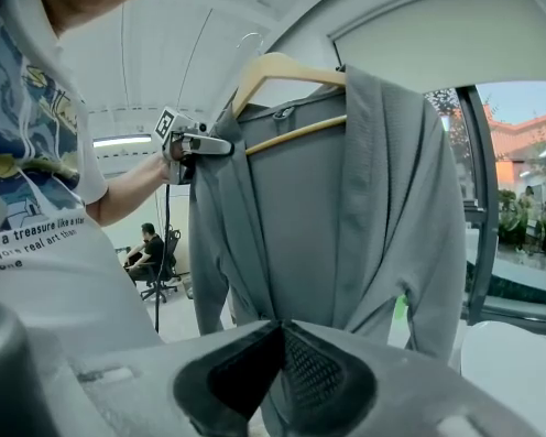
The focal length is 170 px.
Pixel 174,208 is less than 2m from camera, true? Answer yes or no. No.
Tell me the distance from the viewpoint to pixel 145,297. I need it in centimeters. 200.0cm.
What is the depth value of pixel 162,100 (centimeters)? 191.2cm.
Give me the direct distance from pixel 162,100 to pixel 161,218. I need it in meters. 2.337m.
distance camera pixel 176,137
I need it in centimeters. 29.2cm.
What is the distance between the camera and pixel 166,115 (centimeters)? 28.8cm.
